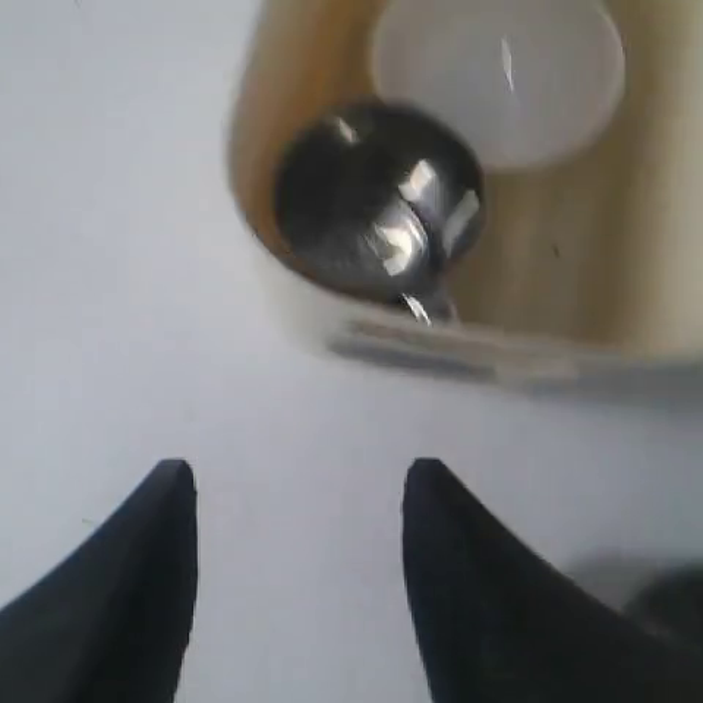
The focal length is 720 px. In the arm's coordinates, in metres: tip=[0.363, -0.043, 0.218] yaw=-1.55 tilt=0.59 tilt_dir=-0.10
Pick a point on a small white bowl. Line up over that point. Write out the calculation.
Small white bowl: at (522, 76)
Spot straight below the gripper: (258, 494)
Gap right in the image ≈ 0.131 m
Gap up in the image ≈ 0.206 m
Image right, in the arm's axes = (cos(yaw), sin(yaw)) = (cos(-1.55), sin(-1.55)) = (0.021, -1.000)
Image up, in the arm's axes = (-sin(yaw), cos(yaw)) = (1.000, 0.021)
Move = gap right × image right + gap up × image up = 0.131 × (0.021, -1.000) + 0.206 × (1.000, 0.021) = (0.209, -0.127) m
New position = tip + move = (0.363, -0.043) + (0.209, -0.127) = (0.572, -0.170) m
Length of the move = √(0.209² + (-0.127)²) = 0.245 m
Lined up before moving (within 0.02 m)? 0.245 ≥ 0.02, so no
